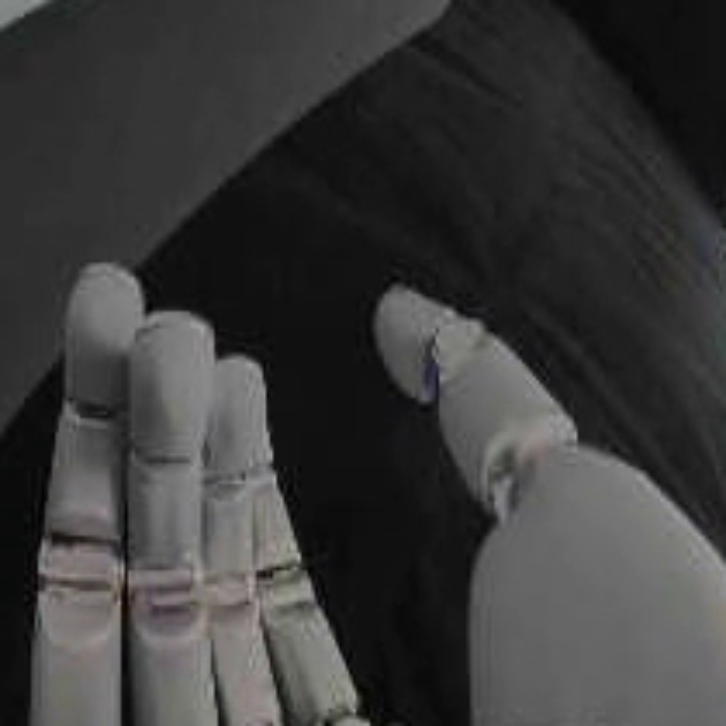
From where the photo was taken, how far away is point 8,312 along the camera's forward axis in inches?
6.96

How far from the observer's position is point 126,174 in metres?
0.217

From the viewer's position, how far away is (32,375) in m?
0.222

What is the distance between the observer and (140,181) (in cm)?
23.4

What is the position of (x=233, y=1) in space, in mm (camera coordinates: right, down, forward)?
(-65, -149, 210)

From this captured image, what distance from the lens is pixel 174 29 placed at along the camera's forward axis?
0.184m

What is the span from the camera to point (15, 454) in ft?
0.708

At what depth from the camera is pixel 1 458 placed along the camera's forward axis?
0.211 m

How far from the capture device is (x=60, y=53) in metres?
0.130

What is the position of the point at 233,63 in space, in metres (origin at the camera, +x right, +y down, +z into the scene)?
(-0.074, -0.142, 0.251)

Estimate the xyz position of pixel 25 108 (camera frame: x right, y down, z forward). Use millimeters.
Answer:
(-113, -74, 129)

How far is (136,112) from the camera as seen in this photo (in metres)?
0.195

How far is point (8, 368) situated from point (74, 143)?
0.324 ft
